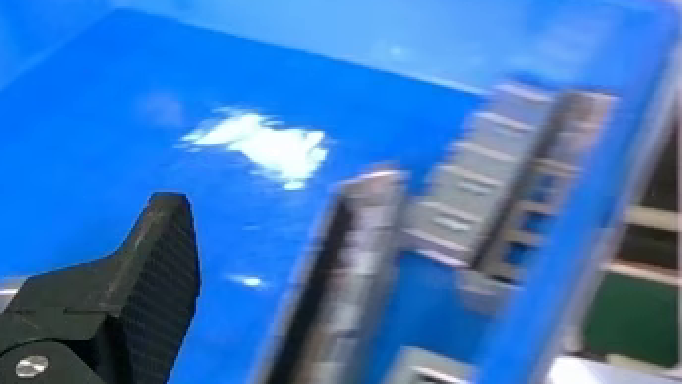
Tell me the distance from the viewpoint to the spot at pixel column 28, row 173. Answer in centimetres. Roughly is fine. 44 centimetres
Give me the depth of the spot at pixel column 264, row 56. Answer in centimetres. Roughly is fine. 50 centimetres
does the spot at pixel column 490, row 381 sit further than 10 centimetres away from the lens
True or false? True
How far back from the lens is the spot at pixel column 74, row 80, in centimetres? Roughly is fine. 50 centimetres
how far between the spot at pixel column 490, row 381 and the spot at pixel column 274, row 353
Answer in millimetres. 88 millimetres
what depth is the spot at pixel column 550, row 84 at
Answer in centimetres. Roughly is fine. 42 centimetres
